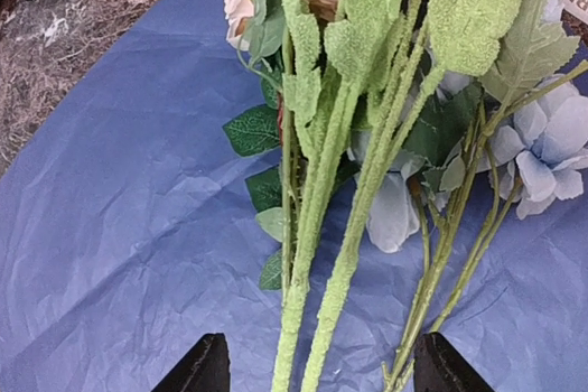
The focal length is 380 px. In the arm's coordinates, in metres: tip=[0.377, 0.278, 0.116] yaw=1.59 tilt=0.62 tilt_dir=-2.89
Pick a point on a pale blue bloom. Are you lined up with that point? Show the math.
Pale blue bloom: pixel (543, 140)
Spot straight below the gripper: (354, 287)
Gap right in the image ≈ 0.089 m
Gap up in the image ≈ 0.067 m
Image right, in the arm's axes = (cos(yaw), sin(yaw)) = (cos(1.59), sin(1.59)) = (-0.019, 1.000)
Image up, in the arm's axes = (-sin(yaw), cos(yaw)) = (-1.000, -0.019)
Move = gap right × image right + gap up × image up = 0.089 × (-0.019, 1.000) + 0.067 × (-1.000, -0.019) = (-0.069, 0.088) m
Goal = tip + move = (0.377, 0.278) + (-0.069, 0.088) = (0.308, 0.366) m
Length of the move = √((-0.069)² + 0.088²) = 0.112 m
Lined up (within 0.02 m)? 0.112 ≥ 0.02, so no
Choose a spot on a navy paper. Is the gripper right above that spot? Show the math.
Navy paper: pixel (120, 246)
Spot straight below the gripper: (354, 287)
Gap right in the image ≈ -0.150 m
Gap up in the image ≈ 0.016 m
Image right, in the arm's axes = (cos(yaw), sin(yaw)) = (cos(1.59), sin(1.59)) = (-0.019, 1.000)
Image up, in the arm's axes = (-sin(yaw), cos(yaw)) = (-1.000, -0.019)
Move = gap right × image right + gap up × image up = -0.150 × (-0.019, 1.000) + 0.016 × (-1.000, -0.019) = (-0.013, -0.150) m
Goal = tip + move = (0.377, 0.278) + (-0.013, -0.150) = (0.364, 0.128) m
Length of the move = √((-0.013)² + (-0.150)²) = 0.151 m
Lined up (within 0.02 m)? 0.151 ≥ 0.02, so no
